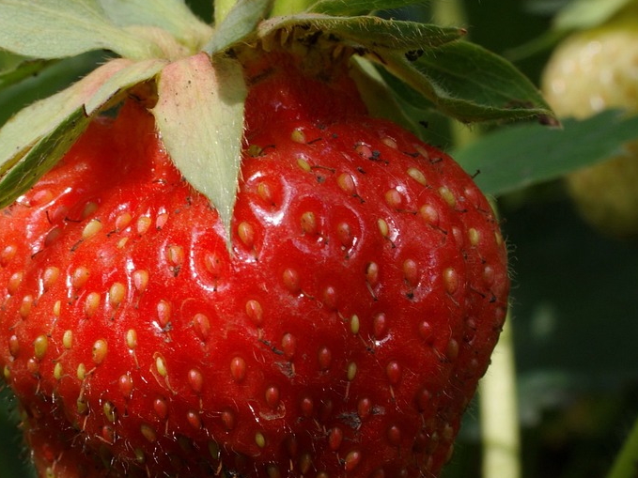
Between the background leaf at (552, 147) and the green sepal at (50, 123), what's closest to the camera?

green sepal

Depth of the ripe red strawberry at (242, 341) from the viewer in cm? Digits only.

10.0

camera to the point at (236, 279) distance pls
Measure in cm. Digits only.

10.0

Let me check the distance from the green sepal at (50, 123) to the ripe red strawberry at (242, 341). Measure in cm. Digits only.

2.0

depth from camera for the point at (380, 227)
Measure in cm. Digits only.

10.2

distance camera the point at (408, 155)
Measure in cm. Digits only.

10.5

what is distance of the point at (27, 239) to the camera
Measure in cm. Digits only.

10.7

